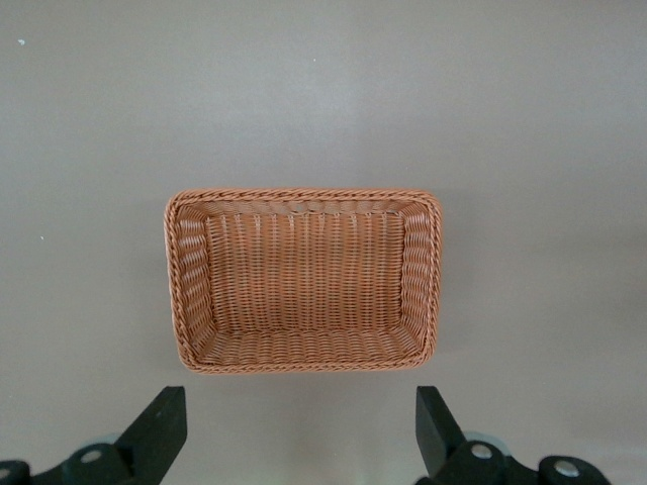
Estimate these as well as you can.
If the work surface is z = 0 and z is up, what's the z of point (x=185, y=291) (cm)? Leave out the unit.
4.8

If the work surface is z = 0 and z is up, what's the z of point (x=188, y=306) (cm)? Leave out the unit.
4.7

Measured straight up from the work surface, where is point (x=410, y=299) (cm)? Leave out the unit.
1.5

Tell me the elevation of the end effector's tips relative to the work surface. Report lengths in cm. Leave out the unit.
39.0

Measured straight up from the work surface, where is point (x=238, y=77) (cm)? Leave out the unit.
0.0

